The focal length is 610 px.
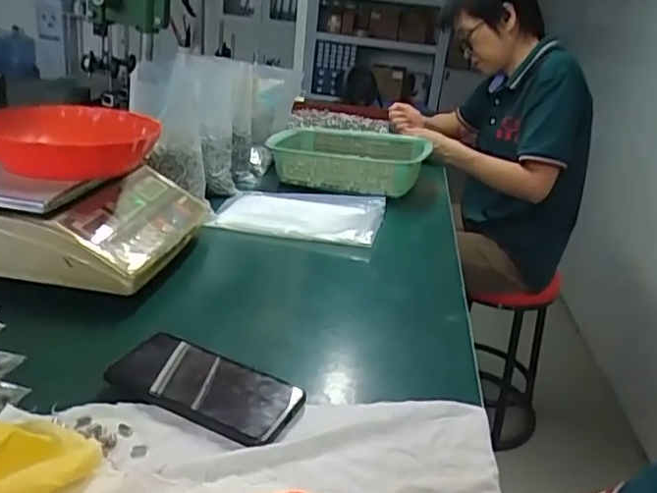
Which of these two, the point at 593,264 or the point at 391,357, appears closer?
the point at 391,357

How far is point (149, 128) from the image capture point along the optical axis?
0.764m

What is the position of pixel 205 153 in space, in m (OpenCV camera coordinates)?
(-0.200, -0.151, 0.993)

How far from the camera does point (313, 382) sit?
1.818 ft

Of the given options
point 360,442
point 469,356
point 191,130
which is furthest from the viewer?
point 191,130

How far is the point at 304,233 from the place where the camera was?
35.18 inches

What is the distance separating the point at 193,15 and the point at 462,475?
154.5cm

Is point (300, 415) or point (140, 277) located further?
point (140, 277)

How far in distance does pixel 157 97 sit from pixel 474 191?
0.754 meters

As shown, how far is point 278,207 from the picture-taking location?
0.961m

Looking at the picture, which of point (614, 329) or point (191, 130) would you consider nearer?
point (191, 130)

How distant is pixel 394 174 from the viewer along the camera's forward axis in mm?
1054

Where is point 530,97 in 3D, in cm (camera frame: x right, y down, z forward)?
(42.4, -31.2, 127.5)

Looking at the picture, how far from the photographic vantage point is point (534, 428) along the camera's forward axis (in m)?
1.700

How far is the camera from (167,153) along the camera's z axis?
0.899 metres

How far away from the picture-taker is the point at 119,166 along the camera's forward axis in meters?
0.752

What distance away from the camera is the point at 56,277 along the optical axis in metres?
0.649

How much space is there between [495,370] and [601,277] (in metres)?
0.470

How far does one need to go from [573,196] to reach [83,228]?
1.107 metres

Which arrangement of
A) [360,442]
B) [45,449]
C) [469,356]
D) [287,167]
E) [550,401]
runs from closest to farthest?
[45,449], [360,442], [469,356], [287,167], [550,401]

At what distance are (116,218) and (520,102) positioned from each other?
37.26 inches

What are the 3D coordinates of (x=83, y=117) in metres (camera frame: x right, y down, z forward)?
(-0.325, -0.172, 0.811)

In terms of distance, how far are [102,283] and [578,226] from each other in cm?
117.5
